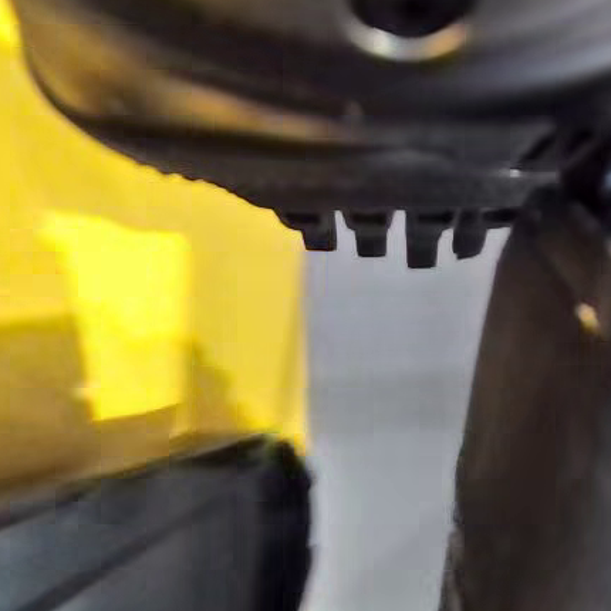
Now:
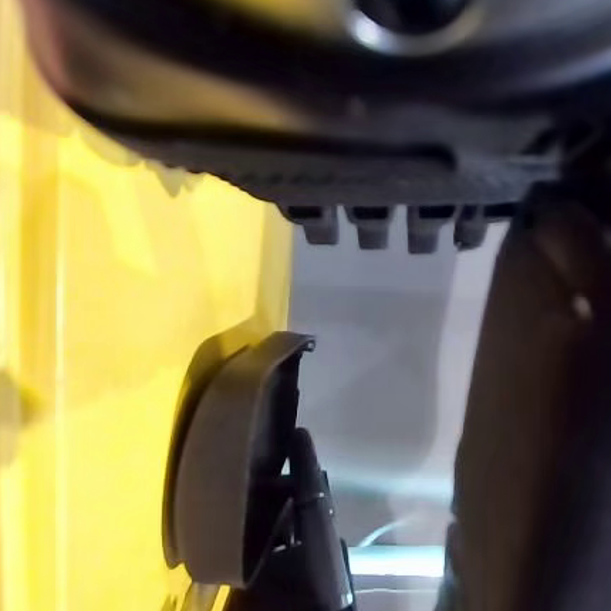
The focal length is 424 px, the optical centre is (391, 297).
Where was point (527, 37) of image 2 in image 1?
on the gripper
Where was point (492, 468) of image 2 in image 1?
on the gripper
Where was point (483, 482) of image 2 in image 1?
on the gripper
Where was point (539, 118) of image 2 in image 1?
on the gripper
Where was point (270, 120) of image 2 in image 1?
on the gripper
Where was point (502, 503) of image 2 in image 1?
on the gripper
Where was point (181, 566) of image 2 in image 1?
out of view
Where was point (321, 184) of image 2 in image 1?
on the gripper
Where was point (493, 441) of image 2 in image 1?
on the gripper
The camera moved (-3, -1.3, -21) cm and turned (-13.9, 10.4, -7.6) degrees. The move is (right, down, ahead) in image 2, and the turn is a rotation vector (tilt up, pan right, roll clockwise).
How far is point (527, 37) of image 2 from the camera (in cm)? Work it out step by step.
Match in image 1: it moves with the camera, so can't triangulate
Depth by eye ≈ 4.1 cm
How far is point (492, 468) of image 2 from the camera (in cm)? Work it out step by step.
Match in image 1: it moves with the camera, so can't triangulate
Depth by eye ≈ 6.5 cm
